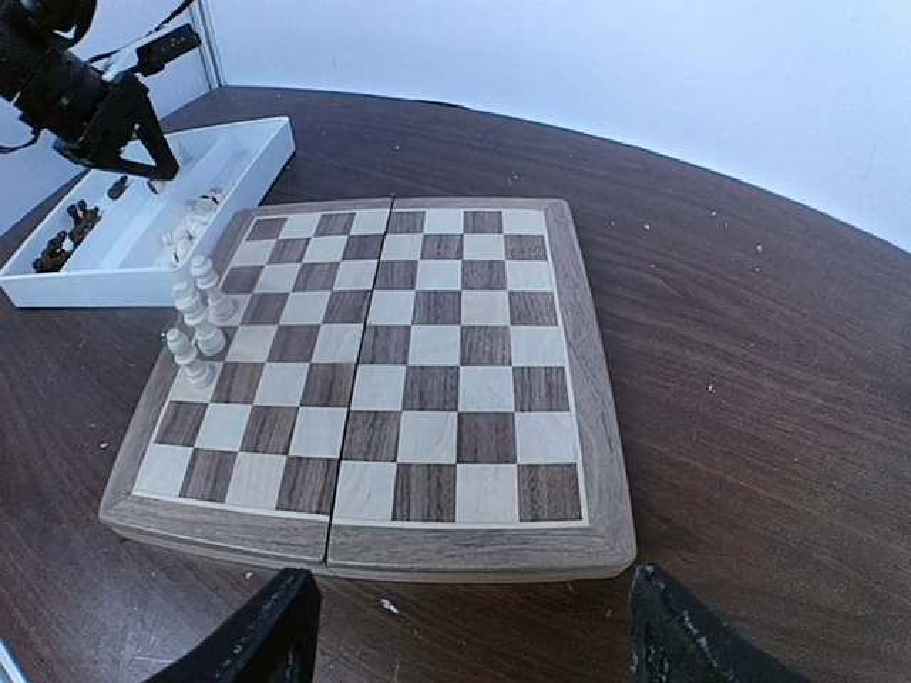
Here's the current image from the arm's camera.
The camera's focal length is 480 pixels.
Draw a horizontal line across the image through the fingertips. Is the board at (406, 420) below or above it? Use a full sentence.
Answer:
In the image, the board at (406, 420) is above the fingertips.
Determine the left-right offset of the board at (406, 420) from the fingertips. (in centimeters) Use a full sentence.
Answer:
The horizontal offset in the image from the tool tip to the board at (406, 420) is 3.1 cm to the left.
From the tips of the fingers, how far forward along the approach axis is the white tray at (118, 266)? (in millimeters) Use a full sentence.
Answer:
Projected onto the approach axis, the distance from the fingertips to the white tray at (118, 266) comes to 264 mm.
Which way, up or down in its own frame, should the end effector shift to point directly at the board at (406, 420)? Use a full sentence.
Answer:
In gripper coordinates, the vertical direction toward the board at (406, 420) is down.
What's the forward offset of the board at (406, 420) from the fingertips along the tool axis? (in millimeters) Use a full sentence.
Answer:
Only counting the approach direction, the board at (406, 420) is forward of the fingertip plane by 148 mm.
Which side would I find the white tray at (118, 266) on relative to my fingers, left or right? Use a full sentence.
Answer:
The white tray at (118, 266) is positioned to the gripper's left.
